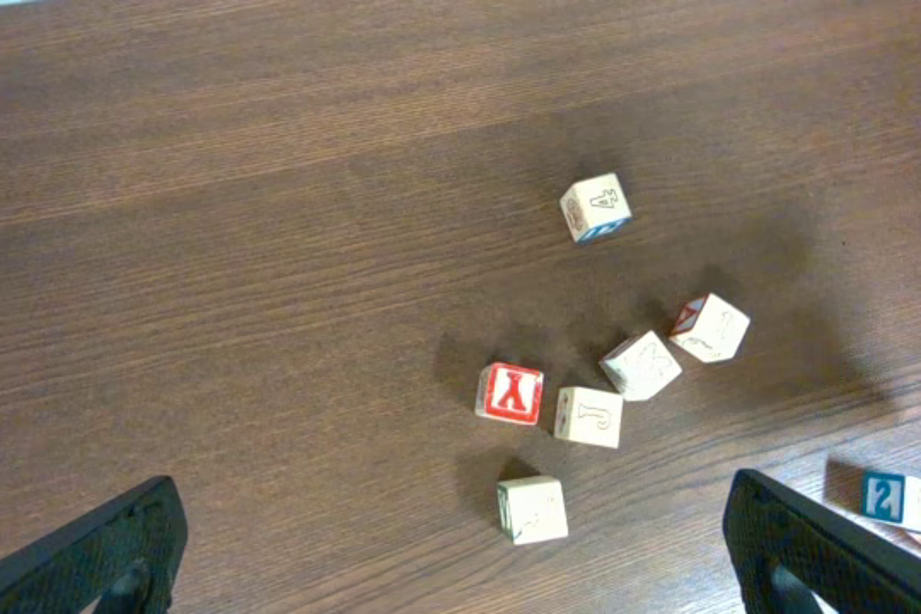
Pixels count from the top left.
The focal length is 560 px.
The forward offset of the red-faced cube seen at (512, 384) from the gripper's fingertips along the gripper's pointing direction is 19.1 cm.
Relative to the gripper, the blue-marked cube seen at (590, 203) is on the right.
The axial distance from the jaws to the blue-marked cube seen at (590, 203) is 26.7 cm.
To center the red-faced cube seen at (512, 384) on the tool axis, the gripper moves 3.0 cm right and 10.4 cm down.
